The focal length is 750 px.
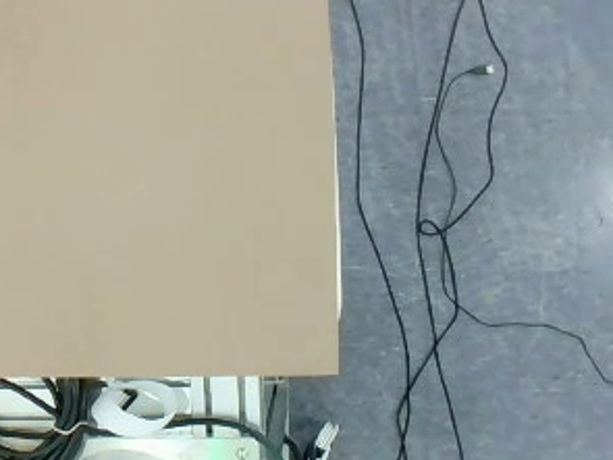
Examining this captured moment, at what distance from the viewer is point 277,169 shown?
473 millimetres

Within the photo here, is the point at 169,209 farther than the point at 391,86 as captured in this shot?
No

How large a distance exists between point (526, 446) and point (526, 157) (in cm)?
54.4

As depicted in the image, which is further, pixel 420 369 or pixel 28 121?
pixel 420 369

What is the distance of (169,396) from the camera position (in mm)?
588

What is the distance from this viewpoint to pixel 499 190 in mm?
1347

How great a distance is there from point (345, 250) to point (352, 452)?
0.380m

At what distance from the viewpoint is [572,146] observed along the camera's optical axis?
134.1 centimetres

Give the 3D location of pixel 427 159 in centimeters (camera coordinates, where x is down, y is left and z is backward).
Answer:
(-13.0, -21.8, -134.5)

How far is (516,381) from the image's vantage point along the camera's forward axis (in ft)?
4.475

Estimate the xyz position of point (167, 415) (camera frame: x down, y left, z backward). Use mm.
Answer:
(148, 111, -583)

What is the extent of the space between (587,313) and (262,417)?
3.101 feet

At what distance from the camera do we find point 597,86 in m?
1.335

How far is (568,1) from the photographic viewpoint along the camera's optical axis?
4.352ft

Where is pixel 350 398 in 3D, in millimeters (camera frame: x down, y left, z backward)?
(309, -84, -1366)

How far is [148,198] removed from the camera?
47.4 cm

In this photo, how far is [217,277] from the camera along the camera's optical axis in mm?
477

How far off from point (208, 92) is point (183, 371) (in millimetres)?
182

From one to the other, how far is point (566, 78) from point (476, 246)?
0.361 m

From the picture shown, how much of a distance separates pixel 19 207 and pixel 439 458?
3.607 feet

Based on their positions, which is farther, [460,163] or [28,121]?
[460,163]
